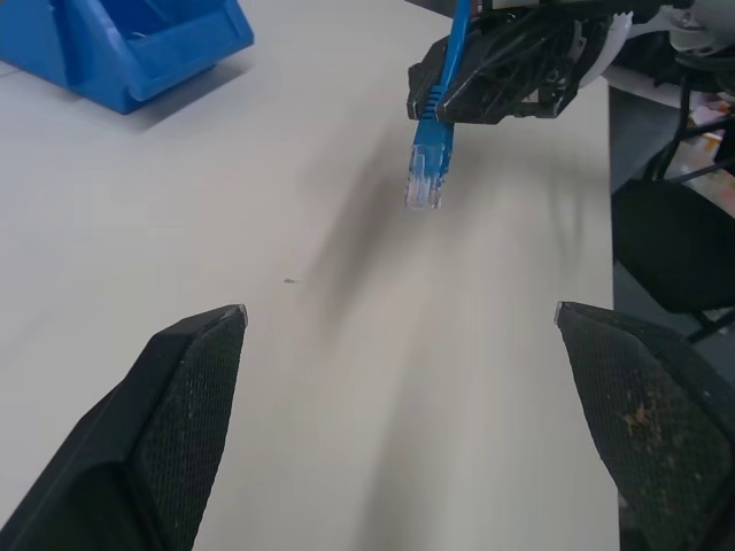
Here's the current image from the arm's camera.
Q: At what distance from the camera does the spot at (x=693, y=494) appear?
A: approximately 6.2 cm
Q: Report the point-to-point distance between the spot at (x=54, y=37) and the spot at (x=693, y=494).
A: approximately 35.0 cm
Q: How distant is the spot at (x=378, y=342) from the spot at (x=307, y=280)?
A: approximately 5.1 cm
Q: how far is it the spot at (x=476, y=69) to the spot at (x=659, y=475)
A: approximately 15.3 cm
